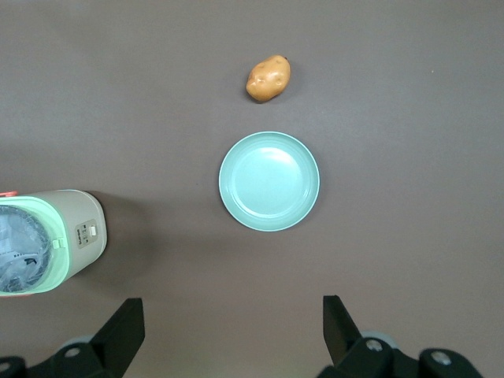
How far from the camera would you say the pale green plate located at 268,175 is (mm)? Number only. 615
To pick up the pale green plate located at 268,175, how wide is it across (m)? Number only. 0.198
